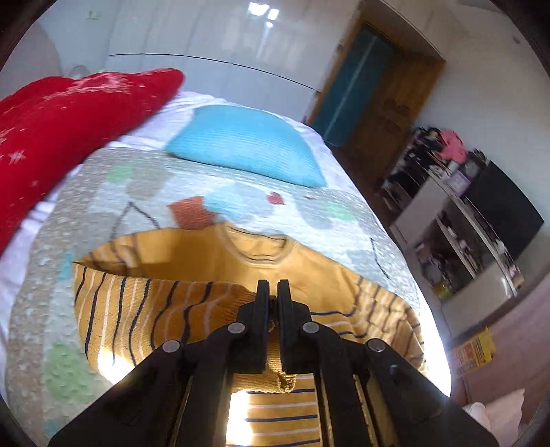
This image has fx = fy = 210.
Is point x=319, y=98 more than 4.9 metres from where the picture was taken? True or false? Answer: False
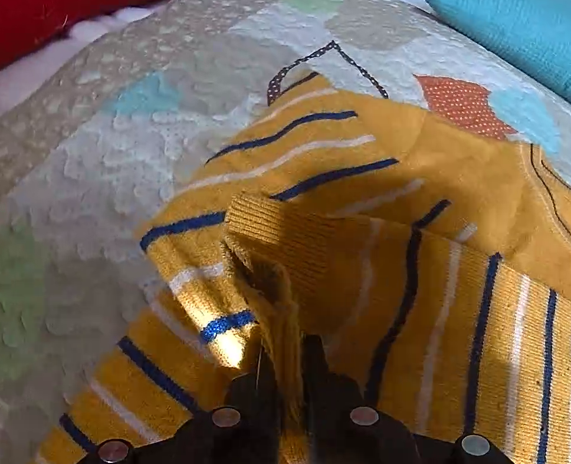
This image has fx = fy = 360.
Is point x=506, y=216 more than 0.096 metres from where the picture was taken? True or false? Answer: True
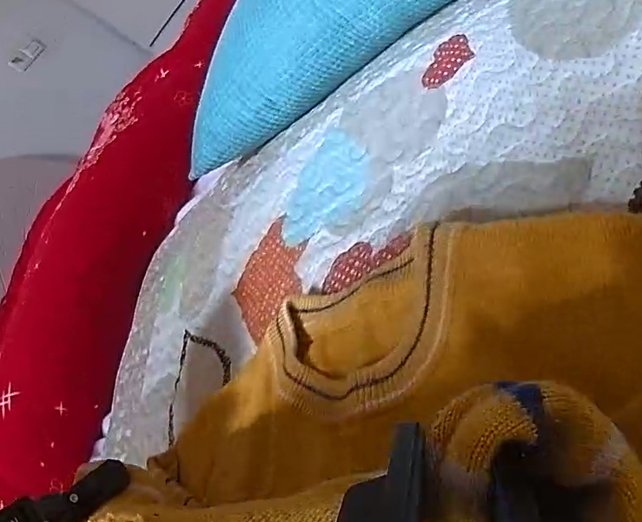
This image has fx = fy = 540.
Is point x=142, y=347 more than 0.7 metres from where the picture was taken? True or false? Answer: False
